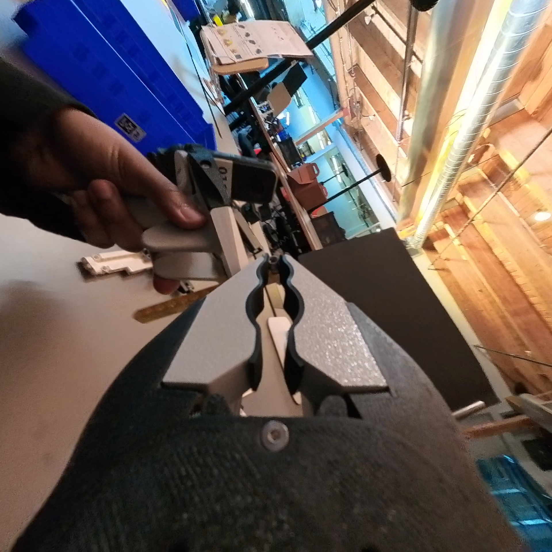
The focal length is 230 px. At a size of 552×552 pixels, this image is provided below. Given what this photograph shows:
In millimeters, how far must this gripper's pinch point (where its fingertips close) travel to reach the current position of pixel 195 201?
73

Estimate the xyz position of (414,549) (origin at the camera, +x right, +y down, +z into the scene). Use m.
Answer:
(0.022, 0.043, 0.037)

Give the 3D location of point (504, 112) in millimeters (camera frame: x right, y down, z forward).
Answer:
(2708, -1935, 2742)

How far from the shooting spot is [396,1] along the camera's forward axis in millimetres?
3531

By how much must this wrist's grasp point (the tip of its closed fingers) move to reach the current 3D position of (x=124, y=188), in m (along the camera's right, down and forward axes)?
(-0.107, -0.047, 0.011)

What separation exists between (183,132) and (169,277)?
0.368 m

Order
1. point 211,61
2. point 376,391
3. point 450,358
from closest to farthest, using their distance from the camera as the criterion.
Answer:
point 376,391
point 450,358
point 211,61

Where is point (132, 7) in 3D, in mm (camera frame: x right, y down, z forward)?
(-424, -794, 686)

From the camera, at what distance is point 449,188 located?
355.9 centimetres

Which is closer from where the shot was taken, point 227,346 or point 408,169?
point 227,346

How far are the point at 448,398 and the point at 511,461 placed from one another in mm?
7369

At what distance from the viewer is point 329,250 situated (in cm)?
62.4

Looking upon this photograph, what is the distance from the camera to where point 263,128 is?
7.848 ft

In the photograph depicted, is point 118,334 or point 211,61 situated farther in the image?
point 211,61

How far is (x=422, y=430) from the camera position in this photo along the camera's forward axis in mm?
54

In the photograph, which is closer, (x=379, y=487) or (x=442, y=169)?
(x=379, y=487)

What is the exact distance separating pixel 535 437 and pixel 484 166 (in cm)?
533.5

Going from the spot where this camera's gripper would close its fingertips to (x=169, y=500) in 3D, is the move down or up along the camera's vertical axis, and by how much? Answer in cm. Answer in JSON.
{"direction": "down", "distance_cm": 5.4}

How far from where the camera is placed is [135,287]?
1.003 feet

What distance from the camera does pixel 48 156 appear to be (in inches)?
5.98

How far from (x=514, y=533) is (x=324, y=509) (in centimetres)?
3.5

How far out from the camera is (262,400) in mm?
444

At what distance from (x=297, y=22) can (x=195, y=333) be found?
23.060ft

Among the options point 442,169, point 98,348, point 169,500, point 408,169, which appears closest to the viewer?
point 169,500

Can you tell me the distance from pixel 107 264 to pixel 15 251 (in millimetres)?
76

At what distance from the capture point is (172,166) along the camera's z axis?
0.218m

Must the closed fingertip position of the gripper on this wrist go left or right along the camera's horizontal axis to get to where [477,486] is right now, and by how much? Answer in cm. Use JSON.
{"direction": "right", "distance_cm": 4.0}
